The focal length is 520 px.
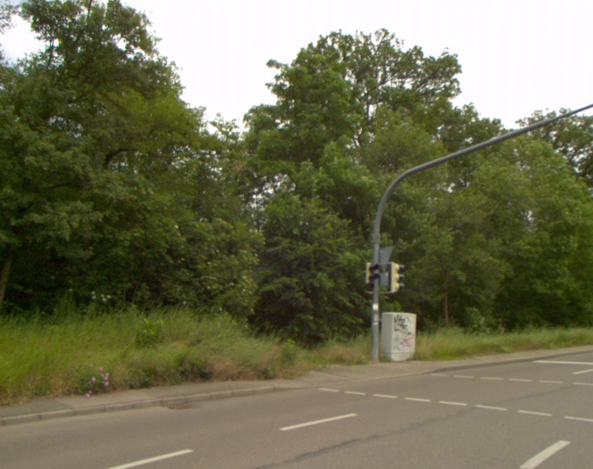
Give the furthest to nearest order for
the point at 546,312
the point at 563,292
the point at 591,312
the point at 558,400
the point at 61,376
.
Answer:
the point at 591,312 → the point at 546,312 → the point at 563,292 → the point at 558,400 → the point at 61,376

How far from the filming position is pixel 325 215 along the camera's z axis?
22993 millimetres

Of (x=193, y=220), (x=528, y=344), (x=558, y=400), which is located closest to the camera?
(x=558, y=400)

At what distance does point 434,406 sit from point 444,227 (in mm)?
18522

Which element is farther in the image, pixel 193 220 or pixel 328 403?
pixel 193 220

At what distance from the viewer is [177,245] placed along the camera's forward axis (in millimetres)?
14480

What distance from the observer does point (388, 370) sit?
555 inches

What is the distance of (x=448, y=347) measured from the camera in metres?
17.4

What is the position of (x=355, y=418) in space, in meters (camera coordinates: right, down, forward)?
(0.95, 2.95, 7.99)

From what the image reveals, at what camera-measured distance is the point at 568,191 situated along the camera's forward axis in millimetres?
34455

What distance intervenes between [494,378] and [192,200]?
11025 mm

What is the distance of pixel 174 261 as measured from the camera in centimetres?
1526

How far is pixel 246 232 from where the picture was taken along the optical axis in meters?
15.7

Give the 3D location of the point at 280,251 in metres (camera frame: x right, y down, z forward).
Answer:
(-0.57, 0.67, 18.95)

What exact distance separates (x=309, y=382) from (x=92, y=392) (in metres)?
5.05

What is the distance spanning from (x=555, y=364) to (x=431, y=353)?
4121mm

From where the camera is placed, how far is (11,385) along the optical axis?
328 inches

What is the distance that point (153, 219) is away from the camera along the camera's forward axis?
13416 mm

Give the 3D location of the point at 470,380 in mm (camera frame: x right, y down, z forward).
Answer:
(4449, 3709, 12841)

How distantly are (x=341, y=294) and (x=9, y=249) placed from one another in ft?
38.9

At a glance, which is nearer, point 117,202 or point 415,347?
point 117,202

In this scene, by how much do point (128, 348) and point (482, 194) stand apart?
68.3 feet

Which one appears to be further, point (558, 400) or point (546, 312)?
point (546, 312)
